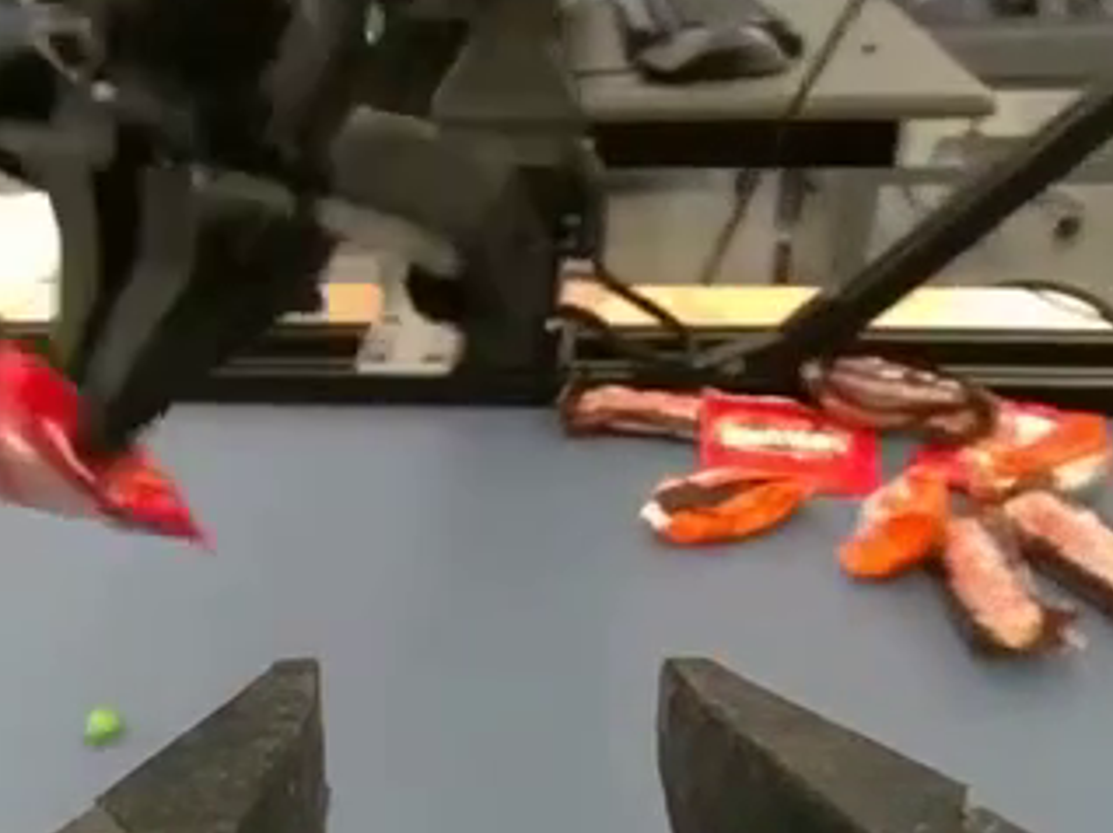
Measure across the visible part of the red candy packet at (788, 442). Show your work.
Real span ~ 8.6 cm
Edge pixels: (700, 423), (878, 462)
Span in the image = sqrt((878 - 700)**2 + (462 - 423)**2) = 182 px
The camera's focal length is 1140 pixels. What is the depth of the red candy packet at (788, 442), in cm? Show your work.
Depth = focal length * real span / span in the image = 1140 * 8.6 / 182 = 53.9 cm
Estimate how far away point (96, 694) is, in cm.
43.9
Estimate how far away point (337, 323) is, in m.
0.683
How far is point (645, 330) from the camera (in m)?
0.634
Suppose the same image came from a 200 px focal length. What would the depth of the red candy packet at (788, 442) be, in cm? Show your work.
Depth = focal length * real span / span in the image = 200 * 8.6 / 182 = 9.5 cm
